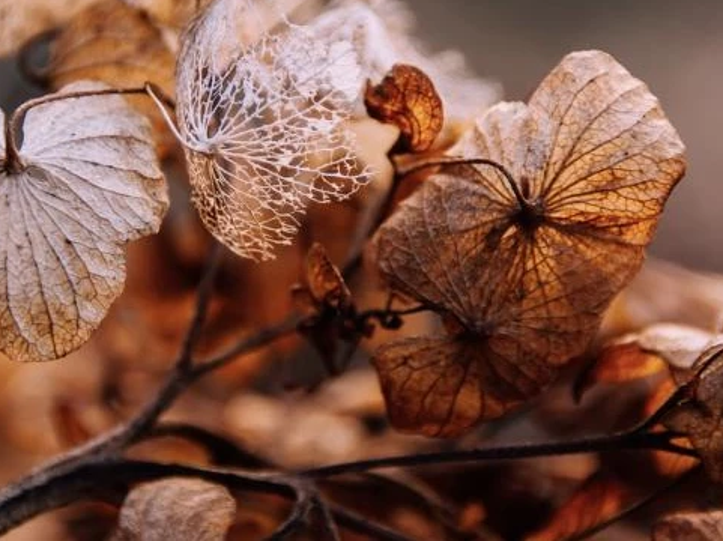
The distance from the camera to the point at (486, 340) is 0.152 m.
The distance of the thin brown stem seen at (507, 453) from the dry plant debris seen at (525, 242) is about 0.019 m.
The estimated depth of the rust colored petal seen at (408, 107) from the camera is 0.154 m.
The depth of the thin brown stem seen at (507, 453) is 0.154 m.
